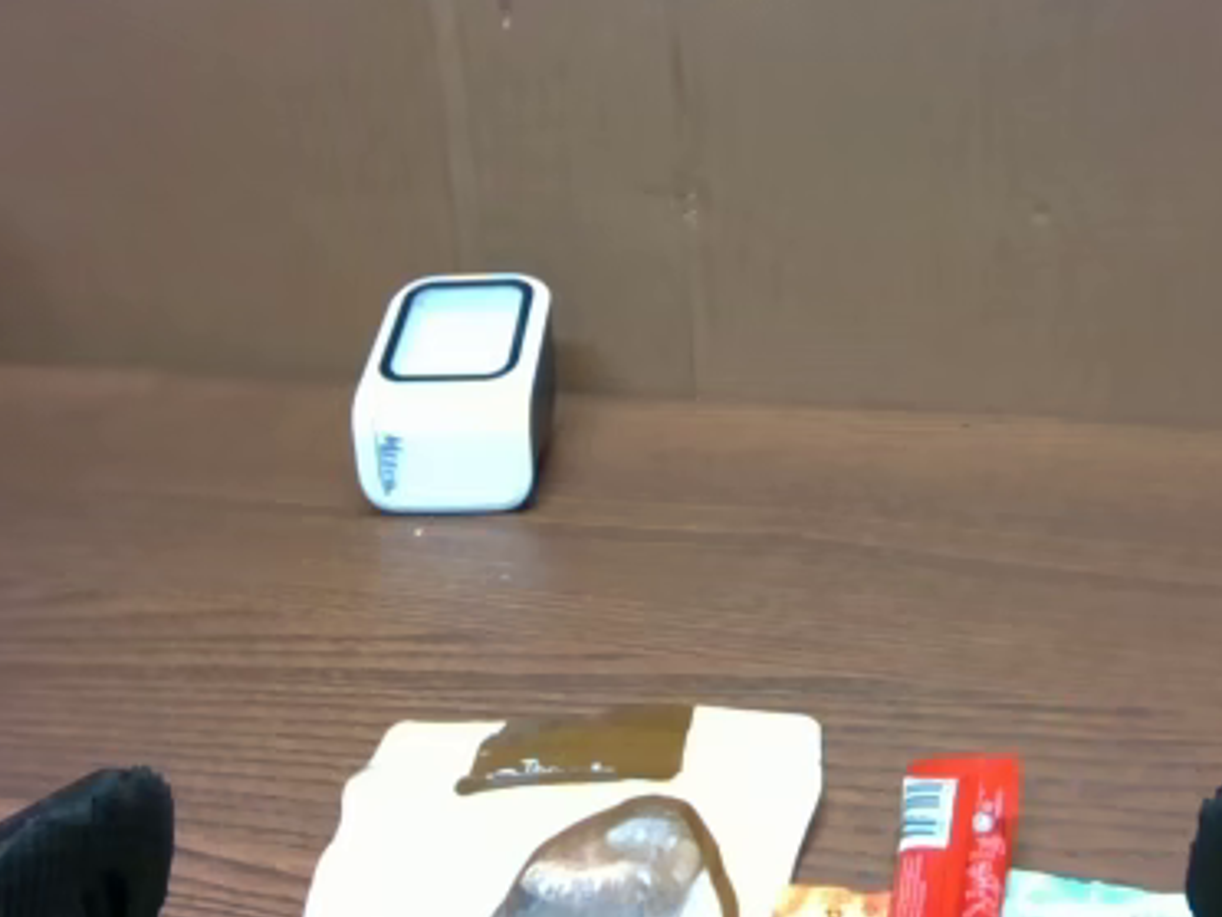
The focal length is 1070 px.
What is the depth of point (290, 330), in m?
0.72
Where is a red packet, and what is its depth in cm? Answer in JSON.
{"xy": [954, 787], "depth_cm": 29.8}
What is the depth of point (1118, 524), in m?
0.49
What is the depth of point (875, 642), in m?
0.42
